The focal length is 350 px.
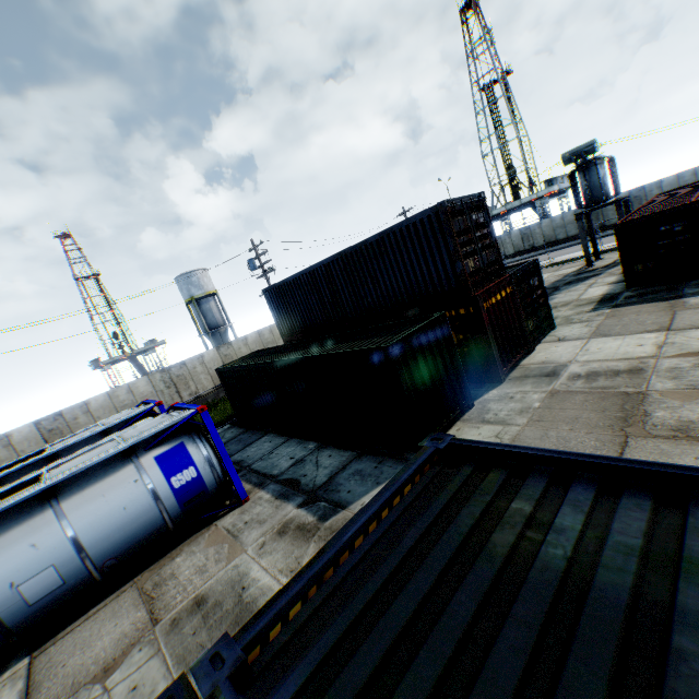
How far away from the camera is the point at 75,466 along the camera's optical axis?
8117mm

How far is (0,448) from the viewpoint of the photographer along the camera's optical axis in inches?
736

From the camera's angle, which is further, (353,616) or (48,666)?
(48,666)

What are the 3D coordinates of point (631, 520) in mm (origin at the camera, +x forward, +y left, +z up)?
(2041, -1649, -998)

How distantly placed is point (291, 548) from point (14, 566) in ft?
17.7

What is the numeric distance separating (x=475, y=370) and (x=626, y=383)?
13.5 feet

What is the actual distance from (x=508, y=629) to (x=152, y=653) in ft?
23.5

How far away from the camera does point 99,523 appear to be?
7.77 meters

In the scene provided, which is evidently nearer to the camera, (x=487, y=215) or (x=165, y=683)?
(x=165, y=683)

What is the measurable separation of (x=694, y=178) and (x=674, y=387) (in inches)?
1510

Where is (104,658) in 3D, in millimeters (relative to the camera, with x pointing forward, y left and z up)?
(6340, 4448, -5597)

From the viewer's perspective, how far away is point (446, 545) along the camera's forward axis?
2.34 m

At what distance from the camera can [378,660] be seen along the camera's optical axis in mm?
1809

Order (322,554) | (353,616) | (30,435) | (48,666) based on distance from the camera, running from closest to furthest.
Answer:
(353,616), (322,554), (48,666), (30,435)

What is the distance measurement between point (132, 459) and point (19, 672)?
4.13m

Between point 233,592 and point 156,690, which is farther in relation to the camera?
point 233,592

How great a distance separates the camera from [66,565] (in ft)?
24.1

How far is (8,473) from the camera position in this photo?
1064 centimetres

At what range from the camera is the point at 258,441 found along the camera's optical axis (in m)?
14.2

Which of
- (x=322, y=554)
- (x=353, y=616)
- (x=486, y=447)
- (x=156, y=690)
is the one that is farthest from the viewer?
(x=156, y=690)

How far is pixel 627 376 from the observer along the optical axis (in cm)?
903

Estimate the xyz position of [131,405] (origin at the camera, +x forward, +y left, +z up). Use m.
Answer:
(22.64, 14.12, -3.64)

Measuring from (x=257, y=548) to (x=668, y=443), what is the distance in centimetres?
843
